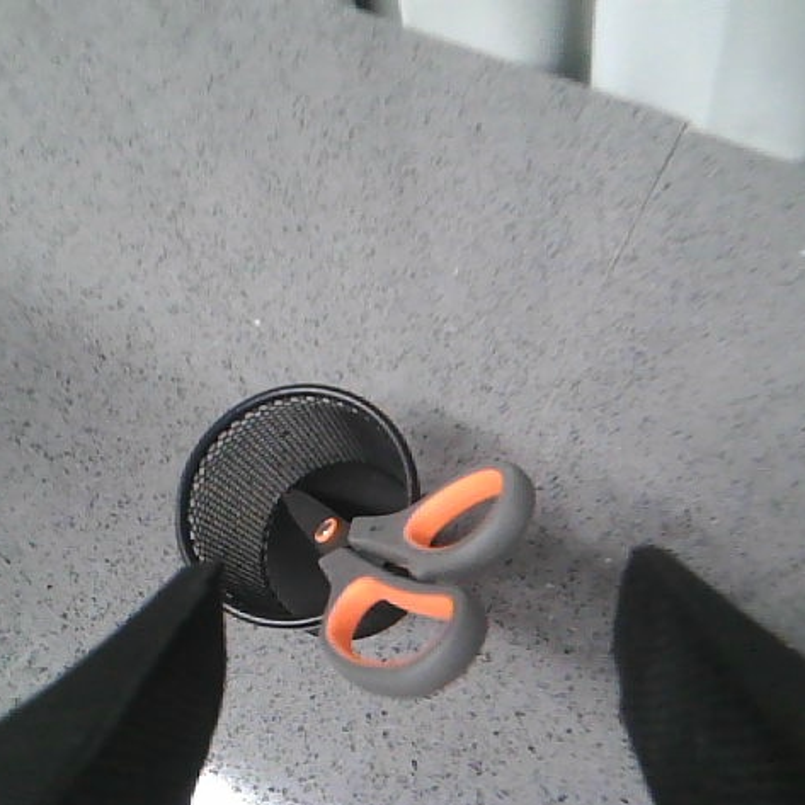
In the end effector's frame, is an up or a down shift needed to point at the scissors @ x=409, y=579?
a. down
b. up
a
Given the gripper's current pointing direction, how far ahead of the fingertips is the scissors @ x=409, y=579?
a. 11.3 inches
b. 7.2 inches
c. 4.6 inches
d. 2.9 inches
c
